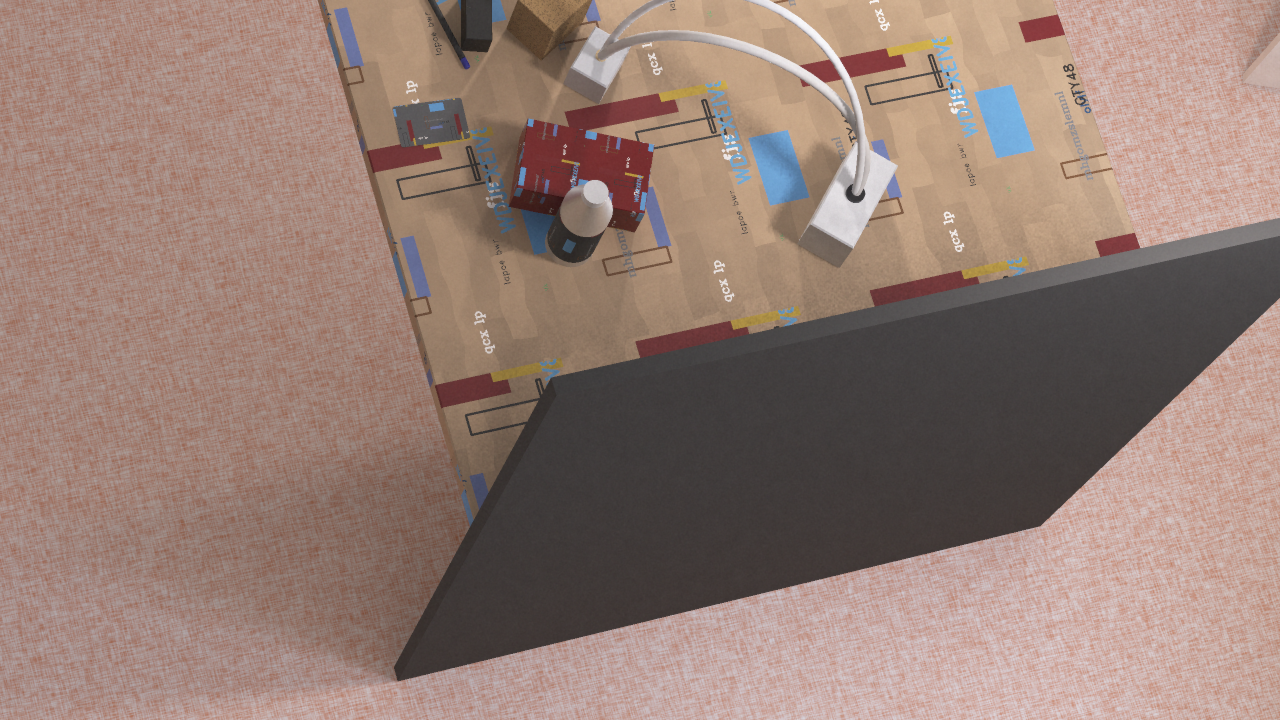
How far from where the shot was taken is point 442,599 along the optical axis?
435.0 cm

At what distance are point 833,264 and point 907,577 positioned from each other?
0.71 meters

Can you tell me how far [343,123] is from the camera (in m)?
4.97

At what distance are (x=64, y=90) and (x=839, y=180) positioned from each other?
47.08 inches

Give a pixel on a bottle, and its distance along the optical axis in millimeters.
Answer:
(579, 224), 4167 millimeters

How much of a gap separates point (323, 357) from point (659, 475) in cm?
90.0

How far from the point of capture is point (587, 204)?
414.0 centimetres

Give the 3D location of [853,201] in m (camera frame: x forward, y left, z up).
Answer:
(4.304, -0.258, 0.191)

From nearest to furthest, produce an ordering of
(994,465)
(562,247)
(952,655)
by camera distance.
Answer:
(562,247), (994,465), (952,655)

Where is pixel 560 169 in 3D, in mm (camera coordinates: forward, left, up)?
(4254, 95, 227)

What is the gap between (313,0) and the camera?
5020 mm

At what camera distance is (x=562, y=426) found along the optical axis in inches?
148.00

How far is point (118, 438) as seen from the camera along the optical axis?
4.75 metres

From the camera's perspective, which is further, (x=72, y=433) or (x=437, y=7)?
(x=72, y=433)

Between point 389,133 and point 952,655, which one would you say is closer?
point 389,133

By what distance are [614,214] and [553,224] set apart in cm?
8.2

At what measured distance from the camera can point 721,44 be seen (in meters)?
4.13

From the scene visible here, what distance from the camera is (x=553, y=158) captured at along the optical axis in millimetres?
4257
